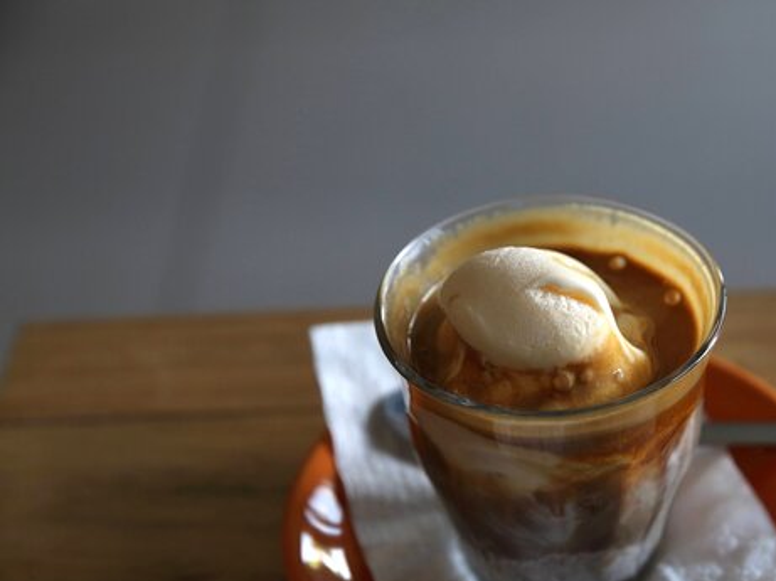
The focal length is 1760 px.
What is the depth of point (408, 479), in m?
0.485
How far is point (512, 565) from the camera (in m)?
0.449
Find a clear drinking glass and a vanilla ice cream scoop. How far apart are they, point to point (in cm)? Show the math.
Clear drinking glass: pixel (564, 460), depth ≈ 41.4 cm
Vanilla ice cream scoop: pixel (537, 332), depth ≈ 40.8 cm
Offset across the image ≈ 3.1 cm
Depth offset = 41.4 - 40.8 = 0.6 cm
Distance = sqrt(offset across the image^2 + depth offset^2) = sqrt(3.1^2 + 0.6^2) = 3.2 cm
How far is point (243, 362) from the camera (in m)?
0.542
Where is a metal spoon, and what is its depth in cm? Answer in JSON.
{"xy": [724, 430], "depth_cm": 48.5}
